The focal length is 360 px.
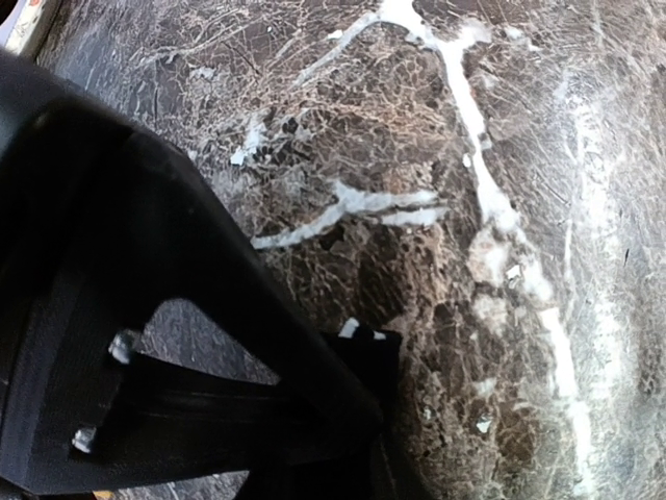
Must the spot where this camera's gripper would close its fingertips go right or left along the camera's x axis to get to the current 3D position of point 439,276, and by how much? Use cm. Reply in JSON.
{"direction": "right", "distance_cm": 2.8}

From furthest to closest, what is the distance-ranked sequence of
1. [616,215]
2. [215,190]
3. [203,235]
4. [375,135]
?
[215,190] > [375,135] > [616,215] > [203,235]

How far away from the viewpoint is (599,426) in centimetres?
6.7

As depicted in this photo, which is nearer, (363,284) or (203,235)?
(203,235)

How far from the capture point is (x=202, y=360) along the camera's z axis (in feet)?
0.414

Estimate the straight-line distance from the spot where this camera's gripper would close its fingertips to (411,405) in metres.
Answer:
0.024

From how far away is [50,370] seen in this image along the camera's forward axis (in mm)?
36

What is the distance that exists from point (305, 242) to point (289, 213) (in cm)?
1.1

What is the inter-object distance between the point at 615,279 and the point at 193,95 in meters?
0.162

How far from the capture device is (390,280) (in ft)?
0.314

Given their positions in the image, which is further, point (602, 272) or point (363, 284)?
point (363, 284)

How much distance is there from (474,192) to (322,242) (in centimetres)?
4.6

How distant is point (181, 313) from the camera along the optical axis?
132 millimetres

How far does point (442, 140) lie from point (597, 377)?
0.076m

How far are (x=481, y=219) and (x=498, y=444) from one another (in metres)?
0.061

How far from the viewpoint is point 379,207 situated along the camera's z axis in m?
0.098

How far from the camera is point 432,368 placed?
90 mm

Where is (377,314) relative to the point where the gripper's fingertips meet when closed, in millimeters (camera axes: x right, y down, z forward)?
(12, -37, 5)

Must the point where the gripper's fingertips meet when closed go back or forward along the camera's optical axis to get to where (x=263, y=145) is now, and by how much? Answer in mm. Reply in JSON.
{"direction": "forward", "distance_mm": 24}

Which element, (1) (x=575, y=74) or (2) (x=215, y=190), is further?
(2) (x=215, y=190)

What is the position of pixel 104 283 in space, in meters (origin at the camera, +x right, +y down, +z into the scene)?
(-0.026, 0.004, 0.037)

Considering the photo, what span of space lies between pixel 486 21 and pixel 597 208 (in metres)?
0.063

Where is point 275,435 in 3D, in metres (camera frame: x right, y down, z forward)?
(-0.010, 0.039, 0.068)

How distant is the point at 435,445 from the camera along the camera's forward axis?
7.8cm

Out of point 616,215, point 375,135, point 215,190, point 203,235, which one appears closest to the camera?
point 203,235

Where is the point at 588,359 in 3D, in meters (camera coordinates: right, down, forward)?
(0.067, 0.028, 0.071)

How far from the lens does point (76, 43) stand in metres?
0.211
